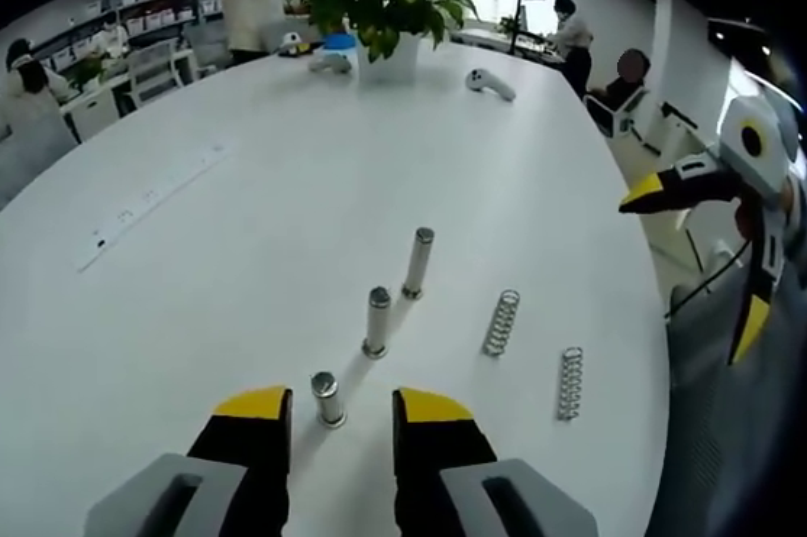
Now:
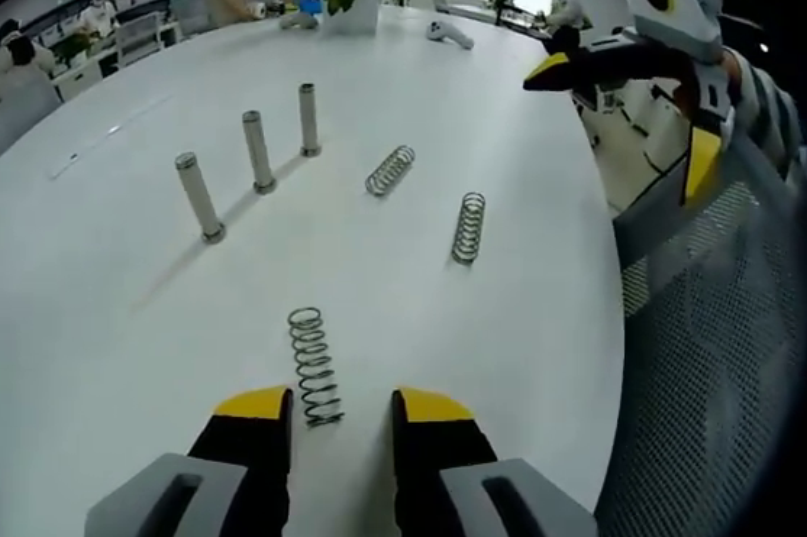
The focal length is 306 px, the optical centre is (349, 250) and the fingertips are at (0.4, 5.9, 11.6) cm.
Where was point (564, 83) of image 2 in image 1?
[654, 207]
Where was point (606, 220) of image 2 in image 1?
[658, 319]
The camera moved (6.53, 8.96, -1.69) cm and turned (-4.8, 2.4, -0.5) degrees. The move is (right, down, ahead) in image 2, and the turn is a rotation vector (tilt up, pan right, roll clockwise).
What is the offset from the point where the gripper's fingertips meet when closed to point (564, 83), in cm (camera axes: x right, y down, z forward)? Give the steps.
Match in image 1: (654, 207)
Lens distortion: too large to triangulate
Depth ≈ 16.9 cm
Right of the camera ≈ 16.8 cm
Down from the camera ≈ -13.1 cm
Offset = (right, down, depth) - fingertips = (16.8, -13.1, 16.9) - (0.4, 5.9, 11.6) = (16.4, -19.0, 5.3) cm
Between the fingers? no
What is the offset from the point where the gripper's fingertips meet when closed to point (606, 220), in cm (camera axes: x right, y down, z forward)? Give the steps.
Match in image 1: (658, 319)
Lens distortion: too large to triangulate
Depth ≈ 19.8 cm
Right of the camera ≈ 22.6 cm
Down from the camera ≈ -2.6 cm
Offset = (right, down, depth) - fingertips = (22.6, -2.6, 19.8) - (0.4, 5.9, 11.6) = (22.2, -8.5, 8.2) cm
Between the fingers? no
